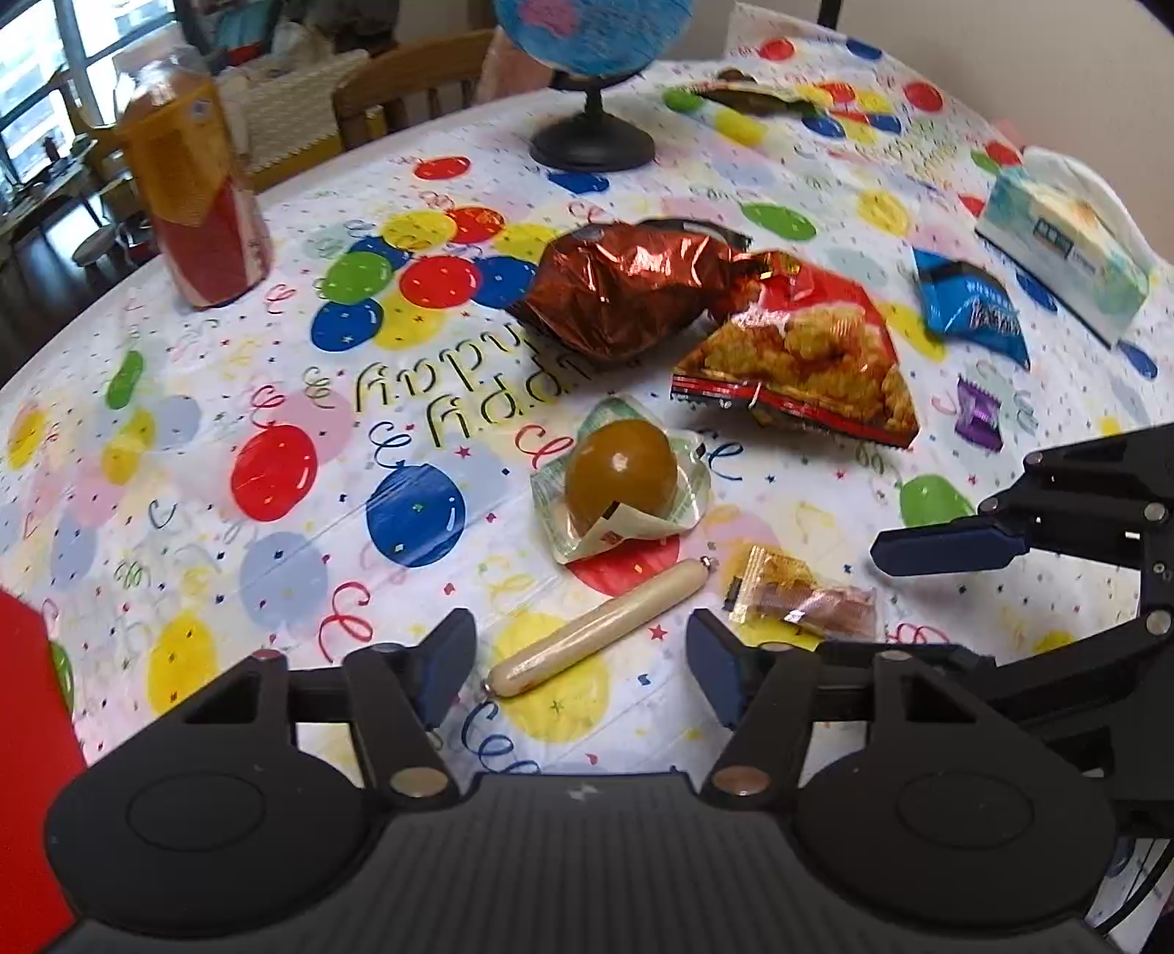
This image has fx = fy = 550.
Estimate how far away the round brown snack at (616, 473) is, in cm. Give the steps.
Physical size ≈ 3.9 cm
Edge pixels: (566, 484), (675, 461)
Apparent size = √((675 - 566)² + (484 - 461)²) = 111 px
Depth = focal length × physical size / apparent size = 550 × 3.9 / 111 = 19.3 cm
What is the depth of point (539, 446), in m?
0.22
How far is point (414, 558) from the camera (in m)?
0.19
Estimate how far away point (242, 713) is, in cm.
7.6
